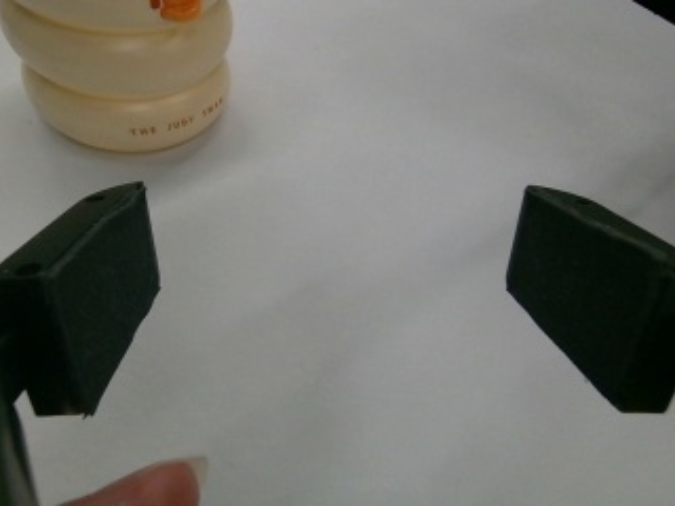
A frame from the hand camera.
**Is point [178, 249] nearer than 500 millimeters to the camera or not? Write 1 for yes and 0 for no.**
1

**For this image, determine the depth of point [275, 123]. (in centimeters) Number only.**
26.4

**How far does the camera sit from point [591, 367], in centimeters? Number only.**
8.5

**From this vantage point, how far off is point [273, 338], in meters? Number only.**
0.189

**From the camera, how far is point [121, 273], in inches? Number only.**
3.2

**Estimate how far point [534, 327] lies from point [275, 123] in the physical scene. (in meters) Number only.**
0.175

